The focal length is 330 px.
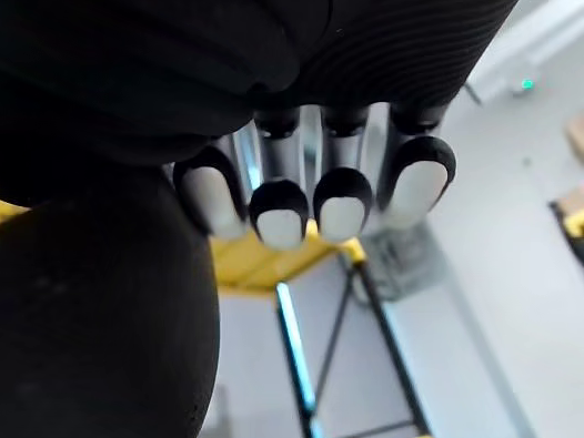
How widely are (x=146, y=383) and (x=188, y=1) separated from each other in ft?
0.206

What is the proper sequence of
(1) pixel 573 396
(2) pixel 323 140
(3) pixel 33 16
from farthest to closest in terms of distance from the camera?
(1) pixel 573 396 → (2) pixel 323 140 → (3) pixel 33 16

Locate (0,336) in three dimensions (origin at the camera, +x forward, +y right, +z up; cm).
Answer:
(4.8, -4.3, -1.7)

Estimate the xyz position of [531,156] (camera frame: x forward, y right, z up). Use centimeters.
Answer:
(194.6, 136.5, 35.2)

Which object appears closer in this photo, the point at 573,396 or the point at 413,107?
the point at 413,107

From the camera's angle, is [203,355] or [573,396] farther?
[573,396]

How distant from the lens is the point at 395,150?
94 millimetres

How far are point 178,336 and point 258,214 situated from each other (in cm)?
4.7

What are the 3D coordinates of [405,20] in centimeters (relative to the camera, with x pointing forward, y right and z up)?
(6.2, 2.0, 3.5)

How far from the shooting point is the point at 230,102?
6.8cm

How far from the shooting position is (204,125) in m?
0.068

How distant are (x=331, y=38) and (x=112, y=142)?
4.5 cm

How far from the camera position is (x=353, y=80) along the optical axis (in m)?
0.075

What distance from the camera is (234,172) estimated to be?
0.095m

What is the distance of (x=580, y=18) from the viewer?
1843mm

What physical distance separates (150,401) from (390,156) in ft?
0.273

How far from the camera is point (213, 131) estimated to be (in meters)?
0.071

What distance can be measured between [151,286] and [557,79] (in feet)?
8.293

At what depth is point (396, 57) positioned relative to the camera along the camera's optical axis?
70 millimetres

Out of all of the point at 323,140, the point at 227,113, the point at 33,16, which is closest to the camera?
the point at 33,16

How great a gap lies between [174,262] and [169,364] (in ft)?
0.069

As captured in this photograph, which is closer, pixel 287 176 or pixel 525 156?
pixel 287 176

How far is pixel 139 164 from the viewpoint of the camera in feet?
0.235
